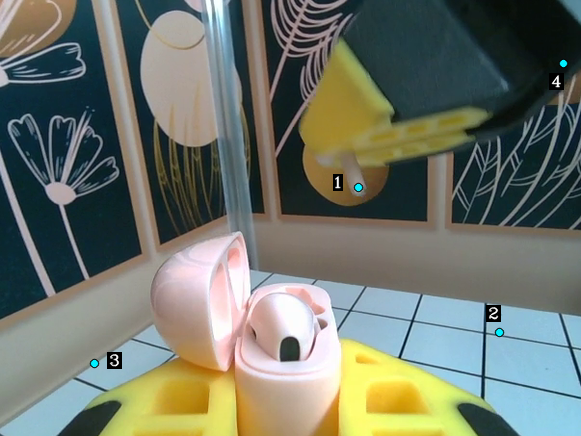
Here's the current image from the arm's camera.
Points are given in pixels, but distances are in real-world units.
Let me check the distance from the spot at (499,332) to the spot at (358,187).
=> 506 millimeters
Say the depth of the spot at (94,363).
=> 545 millimeters
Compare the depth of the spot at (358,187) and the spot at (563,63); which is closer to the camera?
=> the spot at (563,63)
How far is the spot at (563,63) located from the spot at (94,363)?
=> 622 millimeters
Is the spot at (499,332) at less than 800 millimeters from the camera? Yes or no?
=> yes
